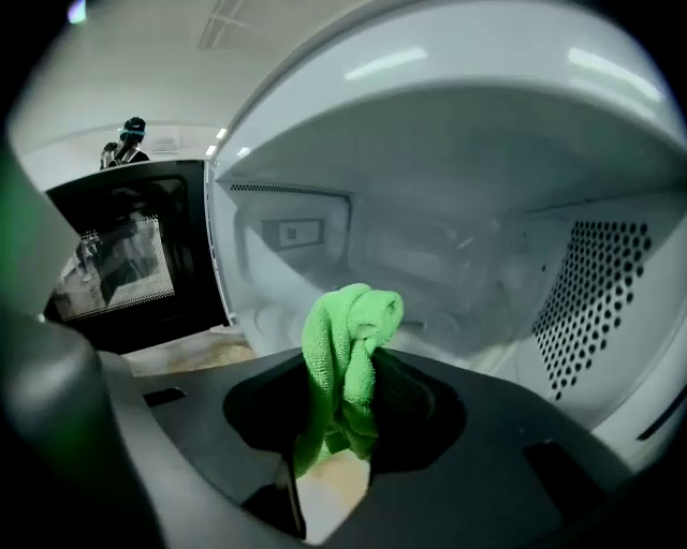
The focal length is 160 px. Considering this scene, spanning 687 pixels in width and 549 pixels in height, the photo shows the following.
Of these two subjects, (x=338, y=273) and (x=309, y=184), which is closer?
(x=309, y=184)

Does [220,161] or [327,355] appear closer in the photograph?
[327,355]

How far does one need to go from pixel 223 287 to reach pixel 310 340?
0.622 feet

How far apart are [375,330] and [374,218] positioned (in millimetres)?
276

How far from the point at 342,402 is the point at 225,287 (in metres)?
0.212

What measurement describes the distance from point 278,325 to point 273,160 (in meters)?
0.212

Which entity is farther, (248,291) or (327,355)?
(248,291)

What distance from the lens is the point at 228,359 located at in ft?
0.565

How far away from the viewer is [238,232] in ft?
0.645

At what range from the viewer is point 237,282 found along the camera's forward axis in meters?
0.209

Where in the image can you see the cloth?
[349,332]

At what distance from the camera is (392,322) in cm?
9.6

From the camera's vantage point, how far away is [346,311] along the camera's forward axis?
10.0 centimetres

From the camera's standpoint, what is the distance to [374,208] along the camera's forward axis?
0.314m

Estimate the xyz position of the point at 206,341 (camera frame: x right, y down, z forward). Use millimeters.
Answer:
(-201, 101, 184)

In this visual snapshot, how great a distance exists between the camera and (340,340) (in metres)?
0.093

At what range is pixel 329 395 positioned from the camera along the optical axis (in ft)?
0.252

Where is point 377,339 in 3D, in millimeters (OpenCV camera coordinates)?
(20, 41, 93)
